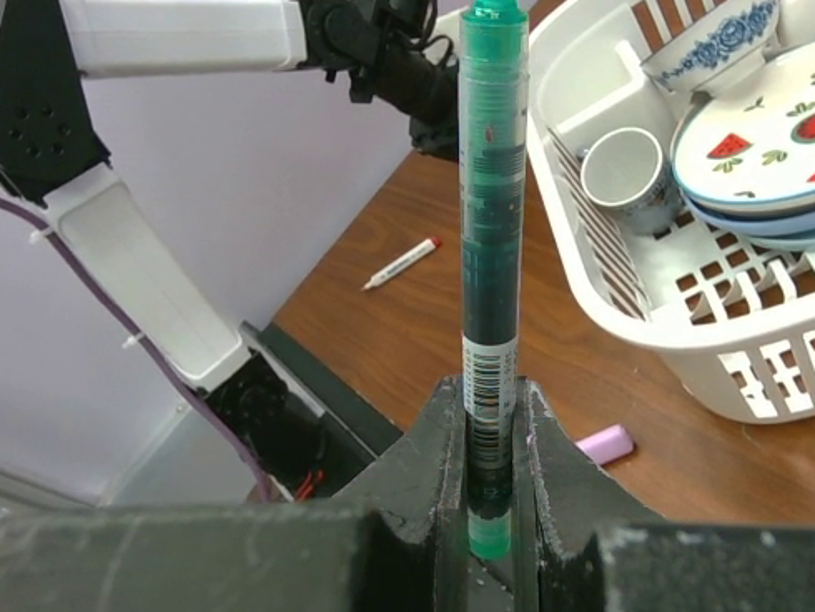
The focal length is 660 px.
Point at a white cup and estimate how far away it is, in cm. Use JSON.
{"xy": [626, 178], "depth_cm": 52.6}
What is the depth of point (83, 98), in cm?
43.8
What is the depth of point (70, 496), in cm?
79.6
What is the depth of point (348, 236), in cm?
87.3
